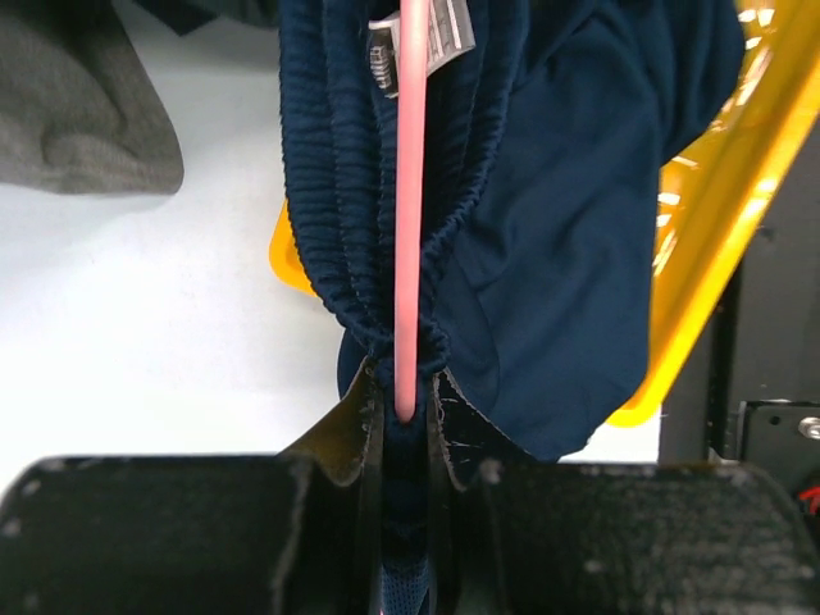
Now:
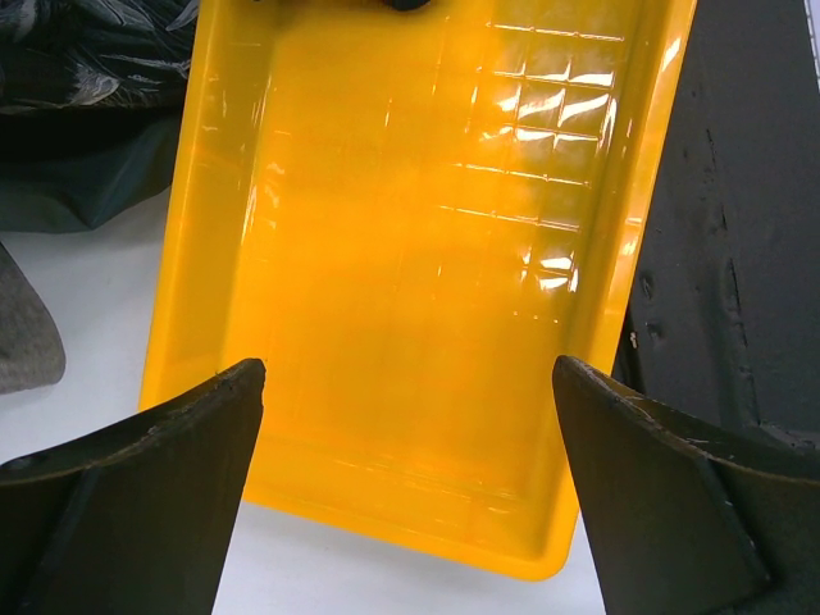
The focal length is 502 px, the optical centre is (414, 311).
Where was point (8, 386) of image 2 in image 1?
[134, 186]
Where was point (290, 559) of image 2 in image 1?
hidden
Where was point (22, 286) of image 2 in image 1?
[148, 93]
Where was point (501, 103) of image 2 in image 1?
out of view
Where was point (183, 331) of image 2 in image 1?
hidden
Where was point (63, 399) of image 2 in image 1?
[175, 212]
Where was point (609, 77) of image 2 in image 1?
out of view
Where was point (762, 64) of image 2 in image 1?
out of view
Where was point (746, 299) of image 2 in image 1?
out of view
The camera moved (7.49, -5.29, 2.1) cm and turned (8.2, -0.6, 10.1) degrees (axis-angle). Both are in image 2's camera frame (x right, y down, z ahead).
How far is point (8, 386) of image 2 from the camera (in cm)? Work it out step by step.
Match in image 1: (134, 186)
Lens distortion: small
Without the rotation = (134, 186) rotated by (-8.2, 0.6, -10.1) degrees = (135, 309)
Disparity in x = 135 - 8 = 127 px
Pixels from centre = 135 - 414 = -279 px
Depth = (focal length * move right - pixels from centre * move ahead) / disparity = (502 * 7.49 - (-279) * 2.1) / 127 = (3759.98 - (-585.9)) / 127 = 4345.88 / 127 = 34.2 cm
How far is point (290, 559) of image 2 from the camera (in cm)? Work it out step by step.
Match in image 1: hidden, so can't triangulate
Depth by eye ≈ 34.3 cm
